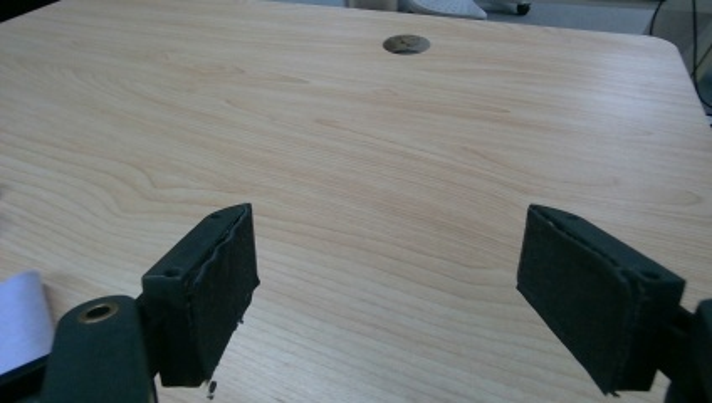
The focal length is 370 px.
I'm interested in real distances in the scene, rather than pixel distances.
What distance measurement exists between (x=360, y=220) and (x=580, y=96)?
218mm

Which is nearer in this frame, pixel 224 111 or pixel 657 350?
pixel 657 350

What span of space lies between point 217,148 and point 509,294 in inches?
8.68

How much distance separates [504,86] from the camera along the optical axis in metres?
0.311

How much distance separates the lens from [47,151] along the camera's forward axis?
284 mm

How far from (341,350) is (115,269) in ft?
0.449

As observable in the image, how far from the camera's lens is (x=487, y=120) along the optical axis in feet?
0.914

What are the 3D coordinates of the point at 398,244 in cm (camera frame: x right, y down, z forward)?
(2.4, 2.4, 20.3)

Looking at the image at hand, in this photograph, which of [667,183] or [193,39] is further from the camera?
[193,39]

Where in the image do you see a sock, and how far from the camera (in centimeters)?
(19, 319), 16.3 centimeters

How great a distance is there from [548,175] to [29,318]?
289mm

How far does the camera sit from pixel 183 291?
0.062 meters

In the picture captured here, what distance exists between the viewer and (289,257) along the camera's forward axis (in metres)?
0.201

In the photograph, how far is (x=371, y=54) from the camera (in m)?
0.366

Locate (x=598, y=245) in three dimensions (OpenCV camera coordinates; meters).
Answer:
(0.048, 0.009, 0.071)

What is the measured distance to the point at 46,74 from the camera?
1.243ft

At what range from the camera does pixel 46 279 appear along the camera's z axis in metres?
0.200

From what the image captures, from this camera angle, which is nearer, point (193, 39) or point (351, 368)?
point (351, 368)
